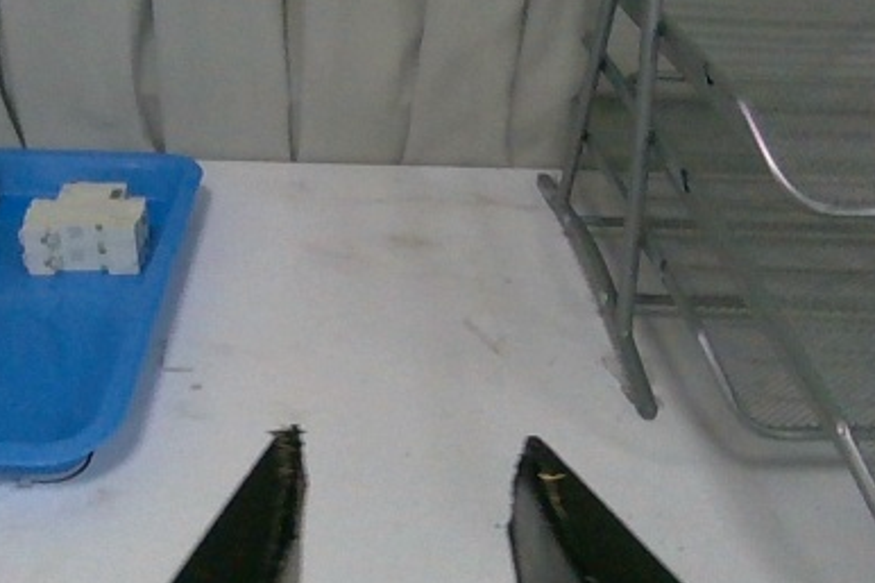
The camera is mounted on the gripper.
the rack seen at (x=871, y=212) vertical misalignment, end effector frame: down 105 mm
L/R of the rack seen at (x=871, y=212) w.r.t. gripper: right
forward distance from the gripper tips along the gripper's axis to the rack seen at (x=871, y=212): 249 mm
